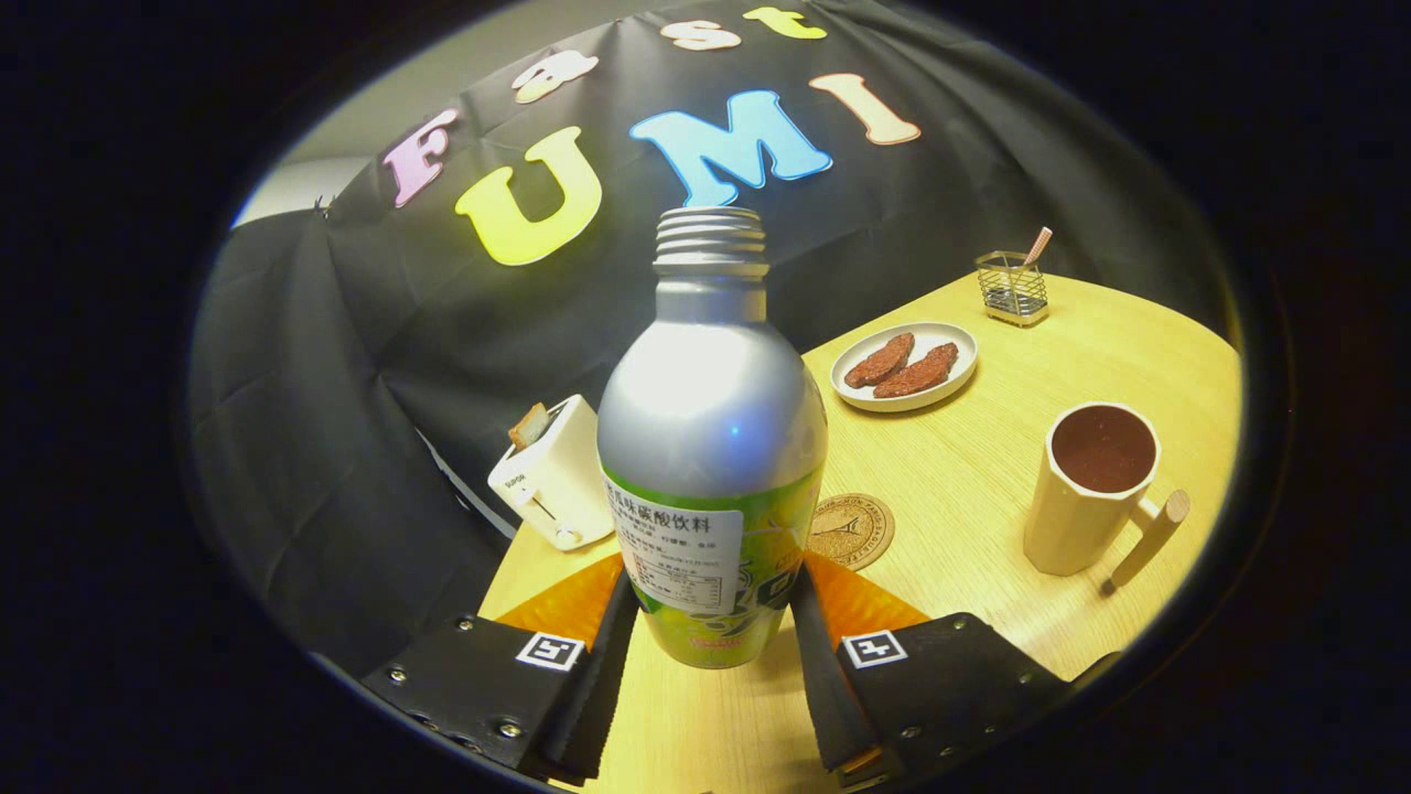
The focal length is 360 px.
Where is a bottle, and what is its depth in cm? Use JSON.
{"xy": [712, 422], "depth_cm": 7.6}
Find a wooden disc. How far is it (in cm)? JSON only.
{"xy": [854, 527], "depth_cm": 27.3}
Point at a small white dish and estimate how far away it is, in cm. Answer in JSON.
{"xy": [933, 334], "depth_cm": 45.9}
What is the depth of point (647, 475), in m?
0.08
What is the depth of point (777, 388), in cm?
8.1
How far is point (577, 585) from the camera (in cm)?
11.0
